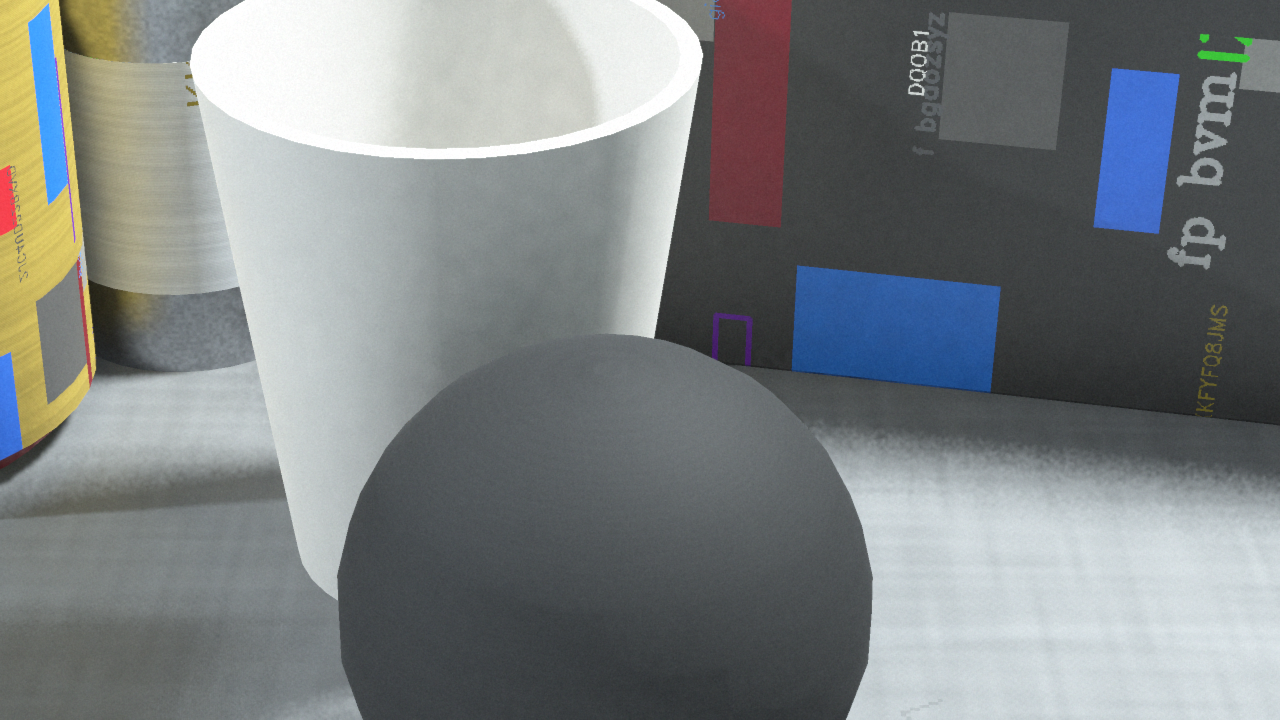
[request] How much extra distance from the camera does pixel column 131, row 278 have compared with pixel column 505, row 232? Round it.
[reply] Around 10 centimetres
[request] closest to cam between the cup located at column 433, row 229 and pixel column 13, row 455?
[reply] The cup located at column 433, row 229
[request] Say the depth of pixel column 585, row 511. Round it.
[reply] Around 28 centimetres
